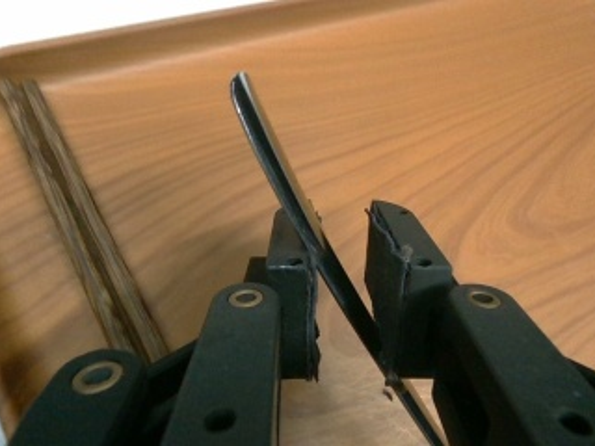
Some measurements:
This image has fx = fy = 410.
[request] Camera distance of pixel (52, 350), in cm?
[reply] 10.1
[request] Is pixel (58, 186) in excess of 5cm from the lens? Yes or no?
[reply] yes
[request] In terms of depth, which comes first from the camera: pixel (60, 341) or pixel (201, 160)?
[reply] pixel (60, 341)
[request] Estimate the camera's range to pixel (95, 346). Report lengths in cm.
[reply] 10.5
